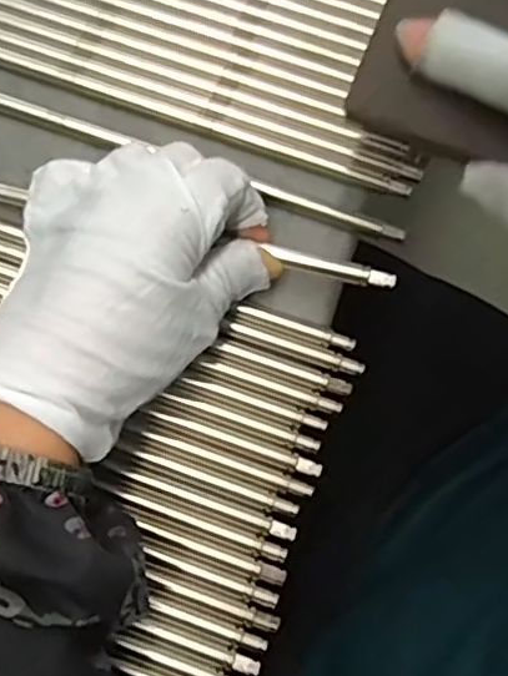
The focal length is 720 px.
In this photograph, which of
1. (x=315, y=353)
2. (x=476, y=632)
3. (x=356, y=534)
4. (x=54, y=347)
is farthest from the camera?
(x=356, y=534)

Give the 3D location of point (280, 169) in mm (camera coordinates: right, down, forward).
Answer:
(11, -70, 297)

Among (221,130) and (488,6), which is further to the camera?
(221,130)

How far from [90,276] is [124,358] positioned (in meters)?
0.028

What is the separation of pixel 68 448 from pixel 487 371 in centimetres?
28.5

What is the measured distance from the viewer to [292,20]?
0.302 metres

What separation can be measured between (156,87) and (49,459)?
16.7cm

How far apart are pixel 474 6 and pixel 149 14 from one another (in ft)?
0.452

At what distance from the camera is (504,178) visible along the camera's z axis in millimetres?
229

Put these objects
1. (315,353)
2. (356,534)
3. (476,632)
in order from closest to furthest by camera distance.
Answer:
(476,632), (315,353), (356,534)

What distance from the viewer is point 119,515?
239mm

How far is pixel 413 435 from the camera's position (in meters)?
0.436

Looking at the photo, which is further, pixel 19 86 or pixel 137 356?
pixel 19 86

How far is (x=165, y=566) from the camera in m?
0.266

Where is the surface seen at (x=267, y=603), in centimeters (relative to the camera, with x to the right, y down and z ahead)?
(0.4, 9.5, 26.7)

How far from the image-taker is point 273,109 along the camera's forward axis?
11.64 inches

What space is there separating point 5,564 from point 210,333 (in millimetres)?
99

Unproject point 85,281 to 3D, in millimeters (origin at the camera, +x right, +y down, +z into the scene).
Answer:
(-53, -18, 223)

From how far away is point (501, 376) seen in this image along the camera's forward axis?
0.424 metres

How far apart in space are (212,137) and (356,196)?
0.210 ft

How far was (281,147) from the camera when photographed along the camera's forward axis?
29.6 cm

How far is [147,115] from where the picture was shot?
0.295 metres

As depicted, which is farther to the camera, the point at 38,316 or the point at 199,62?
the point at 199,62
